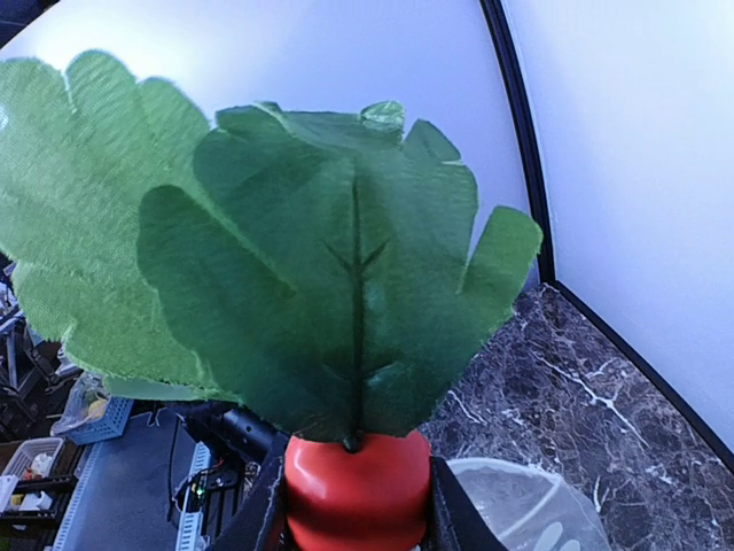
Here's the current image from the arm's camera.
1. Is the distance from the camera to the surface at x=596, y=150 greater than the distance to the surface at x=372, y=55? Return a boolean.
false
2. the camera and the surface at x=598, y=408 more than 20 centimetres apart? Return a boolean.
true
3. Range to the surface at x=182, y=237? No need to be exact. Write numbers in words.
six centimetres
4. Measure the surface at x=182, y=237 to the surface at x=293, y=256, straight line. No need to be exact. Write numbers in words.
two centimetres
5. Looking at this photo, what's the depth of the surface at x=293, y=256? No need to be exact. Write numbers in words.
six centimetres
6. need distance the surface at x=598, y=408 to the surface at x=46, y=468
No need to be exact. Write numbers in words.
one hundred fifty-five centimetres
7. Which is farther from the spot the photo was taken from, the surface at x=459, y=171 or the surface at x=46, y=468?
the surface at x=46, y=468
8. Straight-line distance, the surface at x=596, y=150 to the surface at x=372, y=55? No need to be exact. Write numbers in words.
forty-two centimetres
